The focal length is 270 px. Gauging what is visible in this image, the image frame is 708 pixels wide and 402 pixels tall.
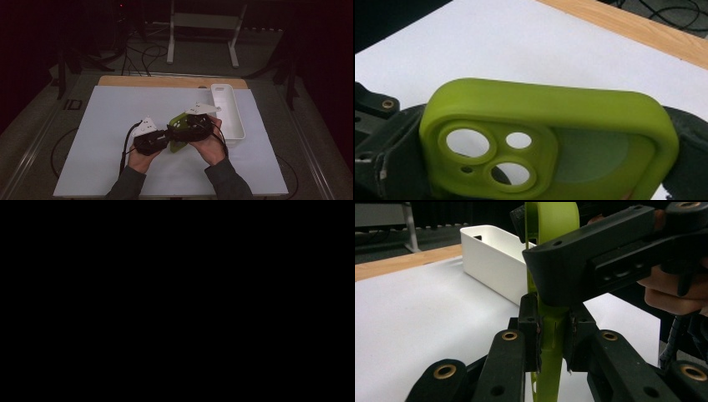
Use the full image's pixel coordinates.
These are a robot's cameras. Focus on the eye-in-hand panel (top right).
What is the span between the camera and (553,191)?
95 mm

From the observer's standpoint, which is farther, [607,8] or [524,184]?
[607,8]

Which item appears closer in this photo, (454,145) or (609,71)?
(454,145)

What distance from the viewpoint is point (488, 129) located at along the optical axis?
0.079m

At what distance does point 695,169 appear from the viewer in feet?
0.231

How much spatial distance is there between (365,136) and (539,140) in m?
0.076

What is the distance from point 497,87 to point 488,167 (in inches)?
0.98

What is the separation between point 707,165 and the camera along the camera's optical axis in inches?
2.64

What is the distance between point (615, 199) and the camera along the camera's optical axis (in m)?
0.097

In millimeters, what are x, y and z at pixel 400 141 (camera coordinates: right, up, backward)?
(-34, -11, -67)

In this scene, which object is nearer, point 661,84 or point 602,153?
point 602,153

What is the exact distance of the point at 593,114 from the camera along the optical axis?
0.074 m

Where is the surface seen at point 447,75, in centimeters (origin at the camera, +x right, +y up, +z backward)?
(-12.4, 3.6, -39.0)

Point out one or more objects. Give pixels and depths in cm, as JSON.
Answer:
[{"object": "case", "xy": [597, 161], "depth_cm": 8.5}]

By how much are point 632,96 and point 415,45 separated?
426mm

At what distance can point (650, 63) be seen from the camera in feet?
1.300

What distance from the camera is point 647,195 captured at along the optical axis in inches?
3.28
